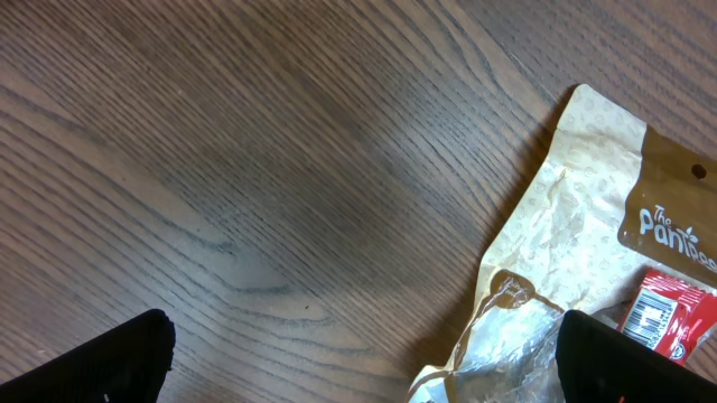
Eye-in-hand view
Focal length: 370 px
Compute the distance between the fingertips and the snack pouch at (x=613, y=217). Round it.
Answer: 14 centimetres
